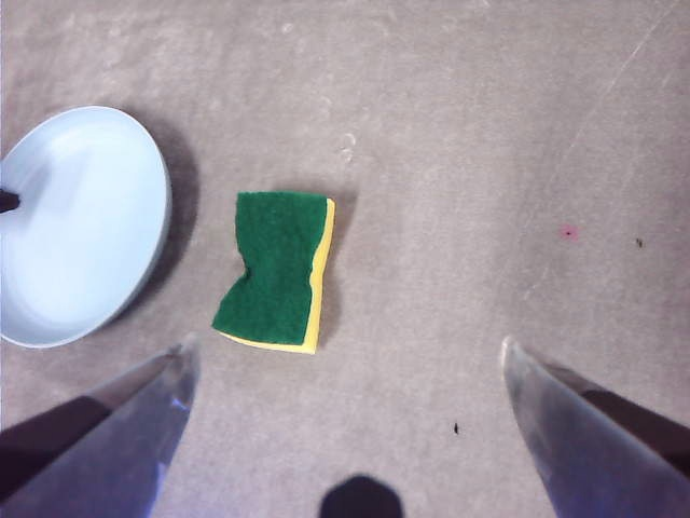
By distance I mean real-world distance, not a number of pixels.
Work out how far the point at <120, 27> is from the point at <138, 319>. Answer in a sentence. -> The point at <120, 27> and the point at <138, 319> are 28.9 centimetres apart.
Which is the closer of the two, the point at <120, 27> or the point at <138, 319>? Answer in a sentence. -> Of the point at <120, 27> and the point at <138, 319>, the one in front from the camera's view is the point at <138, 319>.
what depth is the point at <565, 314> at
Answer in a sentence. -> The point at <565, 314> has a depth from the camera of 28.3 centimetres.
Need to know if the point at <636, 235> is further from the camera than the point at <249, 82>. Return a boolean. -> false
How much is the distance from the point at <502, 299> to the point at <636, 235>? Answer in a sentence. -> The distance separating the point at <502, 299> and the point at <636, 235> is roughly 8.3 centimetres.
